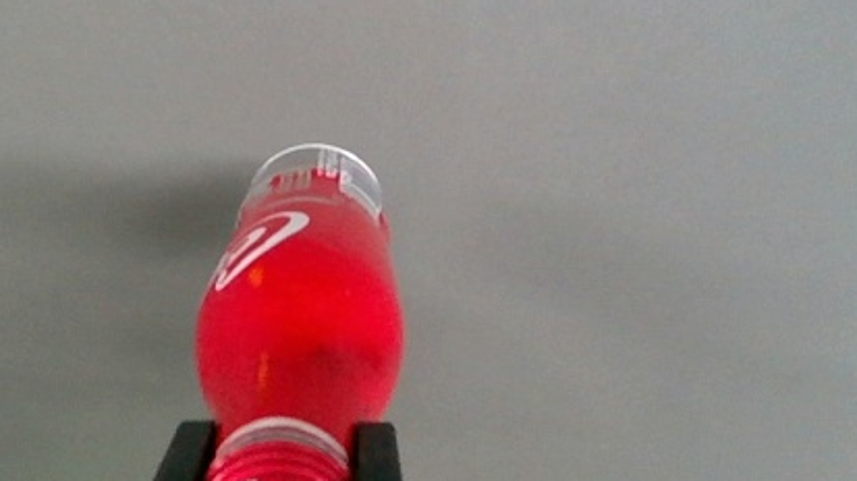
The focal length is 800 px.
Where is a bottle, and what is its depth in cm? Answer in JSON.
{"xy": [299, 332], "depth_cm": 15.4}
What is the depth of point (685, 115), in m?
0.424
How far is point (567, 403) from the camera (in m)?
0.472
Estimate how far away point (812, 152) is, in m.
0.431
